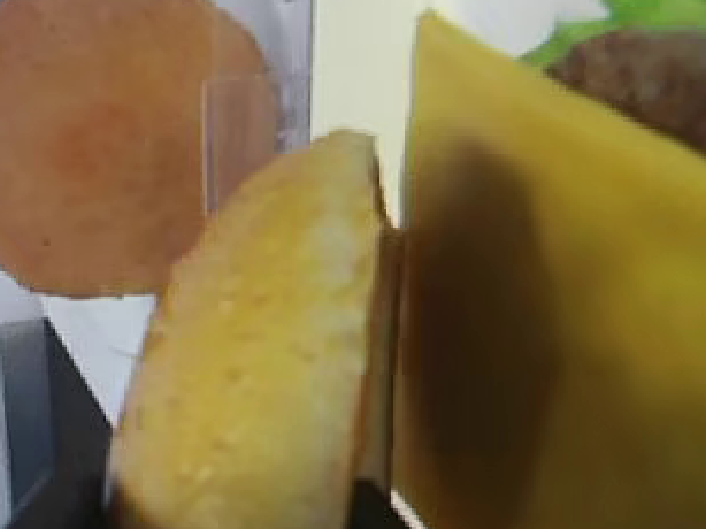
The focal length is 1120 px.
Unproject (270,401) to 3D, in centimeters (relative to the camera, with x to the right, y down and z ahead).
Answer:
(-0.8, 1.4, 11.0)

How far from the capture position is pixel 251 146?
0.32m

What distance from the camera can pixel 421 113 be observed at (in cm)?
16.7

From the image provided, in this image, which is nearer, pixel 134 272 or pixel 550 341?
pixel 550 341

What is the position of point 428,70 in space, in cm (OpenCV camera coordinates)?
(1.1, -2.8, 16.4)

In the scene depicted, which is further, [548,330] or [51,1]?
[51,1]

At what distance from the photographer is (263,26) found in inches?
12.73

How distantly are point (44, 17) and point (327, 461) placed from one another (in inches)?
8.58

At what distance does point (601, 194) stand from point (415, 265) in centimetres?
5.1

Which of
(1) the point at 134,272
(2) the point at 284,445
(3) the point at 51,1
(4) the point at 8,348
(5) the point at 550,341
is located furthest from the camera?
(4) the point at 8,348

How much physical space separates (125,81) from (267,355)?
0.21 metres

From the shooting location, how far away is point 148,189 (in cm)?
31.6

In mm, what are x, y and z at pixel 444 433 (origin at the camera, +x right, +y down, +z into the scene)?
(14, 26, 176)

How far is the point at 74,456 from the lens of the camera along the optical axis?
0.78 metres

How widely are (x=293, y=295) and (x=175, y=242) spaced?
8.41 inches

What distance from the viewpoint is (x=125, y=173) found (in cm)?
31.2

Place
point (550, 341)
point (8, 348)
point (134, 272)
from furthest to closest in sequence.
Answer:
point (8, 348) → point (134, 272) → point (550, 341)

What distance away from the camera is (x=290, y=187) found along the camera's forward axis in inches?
4.95

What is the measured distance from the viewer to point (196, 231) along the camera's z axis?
326 mm

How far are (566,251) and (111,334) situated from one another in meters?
0.48

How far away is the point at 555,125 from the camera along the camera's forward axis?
13.6cm

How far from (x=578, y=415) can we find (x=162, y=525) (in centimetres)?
5.8

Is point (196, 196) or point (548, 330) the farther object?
point (196, 196)
